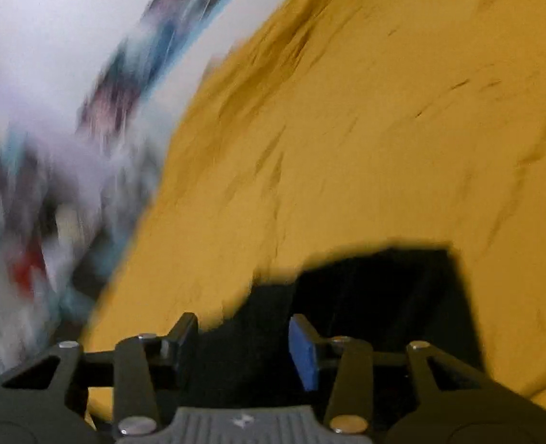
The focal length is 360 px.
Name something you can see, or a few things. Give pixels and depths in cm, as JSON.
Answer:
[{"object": "yellow cover", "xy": [417, 130], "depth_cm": 39.4}]

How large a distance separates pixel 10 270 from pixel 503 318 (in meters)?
3.315

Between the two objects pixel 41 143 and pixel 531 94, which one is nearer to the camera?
pixel 531 94

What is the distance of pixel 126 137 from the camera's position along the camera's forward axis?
2155 mm

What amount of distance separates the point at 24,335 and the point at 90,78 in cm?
174.1

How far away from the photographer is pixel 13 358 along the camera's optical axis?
5.863 ft

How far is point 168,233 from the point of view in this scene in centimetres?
108.3

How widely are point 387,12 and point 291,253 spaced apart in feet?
2.528

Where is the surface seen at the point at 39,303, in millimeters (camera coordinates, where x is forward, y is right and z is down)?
(2123, -1653, 561)

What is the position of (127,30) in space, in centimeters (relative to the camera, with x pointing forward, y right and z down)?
(172.7, -80.6, -110.4)

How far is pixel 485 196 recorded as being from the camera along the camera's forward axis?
0.849 ft

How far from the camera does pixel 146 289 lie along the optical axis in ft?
2.857

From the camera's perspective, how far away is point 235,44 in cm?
169.0

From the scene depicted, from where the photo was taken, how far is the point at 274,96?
3.872 feet

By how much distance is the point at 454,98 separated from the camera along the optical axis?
0.368m

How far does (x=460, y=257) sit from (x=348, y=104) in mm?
445

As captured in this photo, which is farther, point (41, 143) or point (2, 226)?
point (2, 226)

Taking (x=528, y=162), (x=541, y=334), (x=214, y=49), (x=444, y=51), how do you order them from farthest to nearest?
(x=214, y=49), (x=444, y=51), (x=528, y=162), (x=541, y=334)
